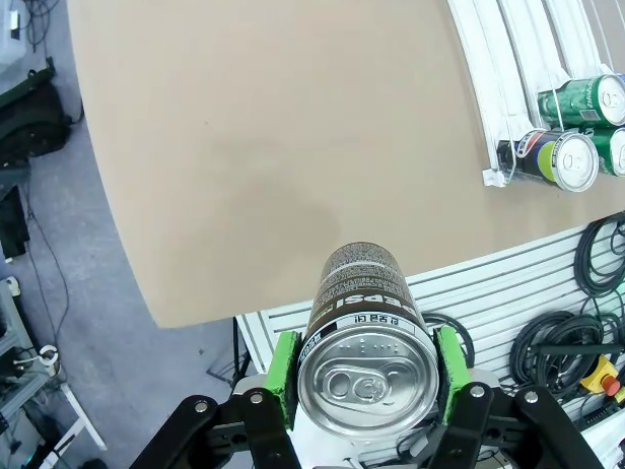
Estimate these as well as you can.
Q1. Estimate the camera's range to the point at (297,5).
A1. 379 millimetres.

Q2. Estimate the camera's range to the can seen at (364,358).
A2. 115 millimetres.

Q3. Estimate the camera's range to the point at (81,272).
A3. 1471 millimetres.

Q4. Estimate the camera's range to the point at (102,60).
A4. 405 millimetres.

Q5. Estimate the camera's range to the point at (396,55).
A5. 389 millimetres.

